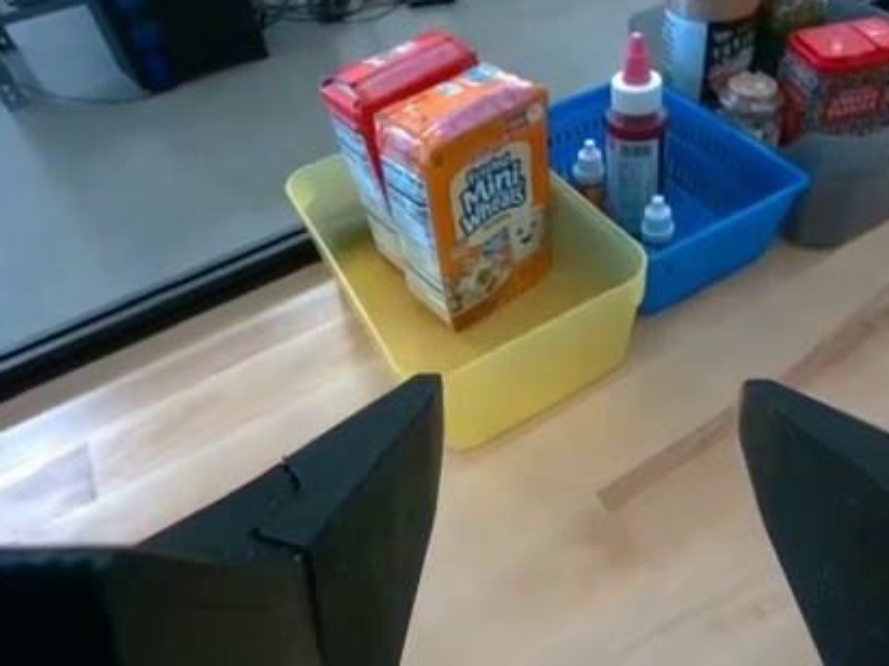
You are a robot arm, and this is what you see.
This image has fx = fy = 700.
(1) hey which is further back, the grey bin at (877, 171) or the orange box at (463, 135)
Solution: The grey bin.
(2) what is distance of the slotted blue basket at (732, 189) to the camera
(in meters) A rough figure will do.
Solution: 0.41 meters.
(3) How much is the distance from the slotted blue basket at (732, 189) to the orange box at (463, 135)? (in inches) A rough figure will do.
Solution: 7 inches.
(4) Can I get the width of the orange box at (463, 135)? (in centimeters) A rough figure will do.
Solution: 8 centimeters.
